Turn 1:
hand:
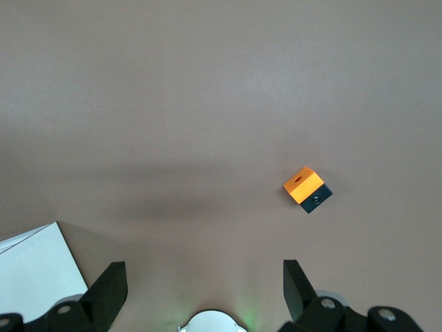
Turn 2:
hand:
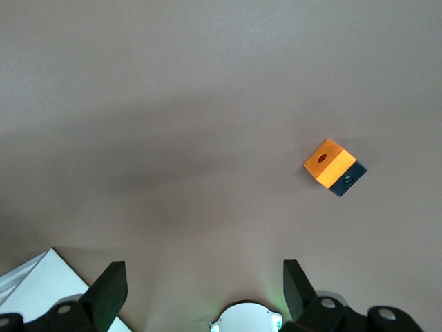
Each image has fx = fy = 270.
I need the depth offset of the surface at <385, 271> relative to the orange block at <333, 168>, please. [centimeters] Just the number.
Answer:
18.5
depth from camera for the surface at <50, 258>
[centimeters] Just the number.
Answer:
57.5
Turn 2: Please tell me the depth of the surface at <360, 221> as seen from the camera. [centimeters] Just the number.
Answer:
59.8
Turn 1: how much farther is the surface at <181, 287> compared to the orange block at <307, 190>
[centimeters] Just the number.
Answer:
13.4
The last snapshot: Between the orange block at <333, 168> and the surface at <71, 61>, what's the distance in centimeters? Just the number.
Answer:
49.4
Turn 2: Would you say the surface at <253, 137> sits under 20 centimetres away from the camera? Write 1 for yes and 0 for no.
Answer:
0
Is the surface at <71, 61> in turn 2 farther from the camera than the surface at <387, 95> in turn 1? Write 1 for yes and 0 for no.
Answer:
0
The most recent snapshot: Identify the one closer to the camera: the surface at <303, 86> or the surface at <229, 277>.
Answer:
surface at <303, 86>
